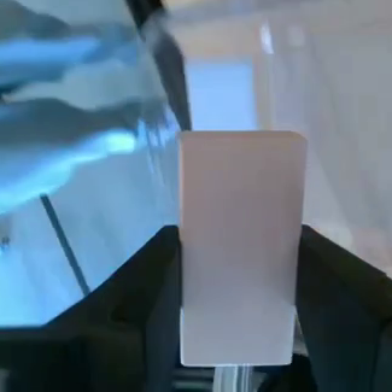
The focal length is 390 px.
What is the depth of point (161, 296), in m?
0.066
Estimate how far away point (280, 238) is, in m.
0.089
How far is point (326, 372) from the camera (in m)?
0.077
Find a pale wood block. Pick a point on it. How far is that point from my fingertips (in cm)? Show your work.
Where the fingertips would meet: at (239, 237), depth ≈ 10.9 cm
Pale wood block: at (240, 241), depth ≈ 8.9 cm
Ahead = object depth − fingertip depth = 8.9 − 10.9 = -2.0 cm
Right of the fingertips ≈ -0.2 cm
Down from the fingertips ≈ -0.2 cm
Total distance = √(ahead² + right² + down²) = √((-2.0)² + (-0.2)² + (-0.2)²) = 2.0 cm
